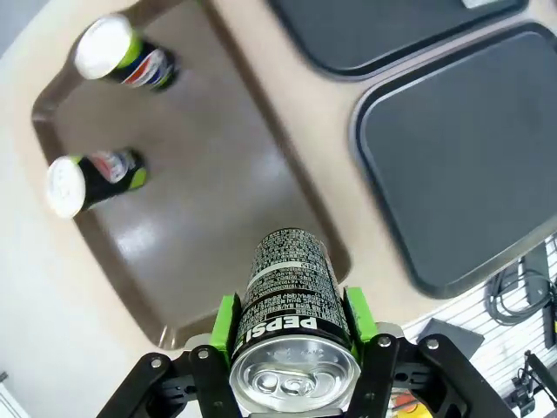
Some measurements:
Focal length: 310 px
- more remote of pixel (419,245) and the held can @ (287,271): pixel (419,245)
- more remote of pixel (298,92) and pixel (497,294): pixel (497,294)
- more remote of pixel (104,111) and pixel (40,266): pixel (40,266)
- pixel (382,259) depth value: 35.2 centimeters
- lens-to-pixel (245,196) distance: 34.0 centimeters
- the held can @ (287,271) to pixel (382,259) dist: 24.0 centimeters
